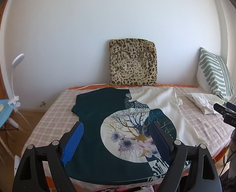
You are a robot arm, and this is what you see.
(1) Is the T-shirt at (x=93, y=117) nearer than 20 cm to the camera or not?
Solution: No.
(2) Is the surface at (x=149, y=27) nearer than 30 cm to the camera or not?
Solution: No.
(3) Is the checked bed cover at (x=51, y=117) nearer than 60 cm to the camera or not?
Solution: Yes.
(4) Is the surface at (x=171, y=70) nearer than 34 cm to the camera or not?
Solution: No.
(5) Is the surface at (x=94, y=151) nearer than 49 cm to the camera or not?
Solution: Yes.
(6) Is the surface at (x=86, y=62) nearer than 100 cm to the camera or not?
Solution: Yes.
